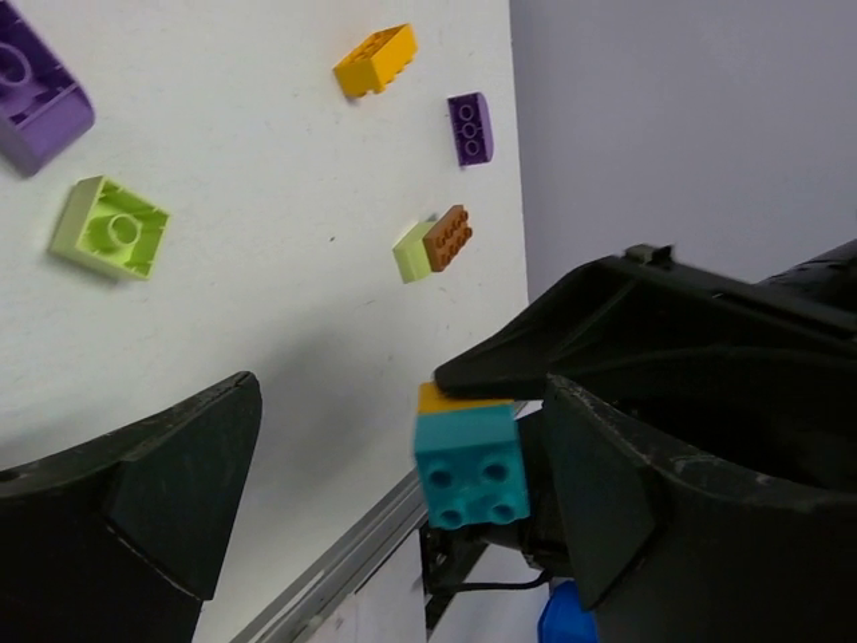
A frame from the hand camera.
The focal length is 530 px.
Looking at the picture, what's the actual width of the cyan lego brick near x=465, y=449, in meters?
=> 0.03m.
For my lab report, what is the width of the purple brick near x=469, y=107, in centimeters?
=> 4cm.
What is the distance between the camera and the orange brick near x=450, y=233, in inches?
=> 17in.
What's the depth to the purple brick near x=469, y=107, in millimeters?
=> 483mm.
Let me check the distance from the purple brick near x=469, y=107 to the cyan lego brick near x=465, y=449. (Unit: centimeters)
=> 41cm.
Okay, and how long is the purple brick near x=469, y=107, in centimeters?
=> 6cm.
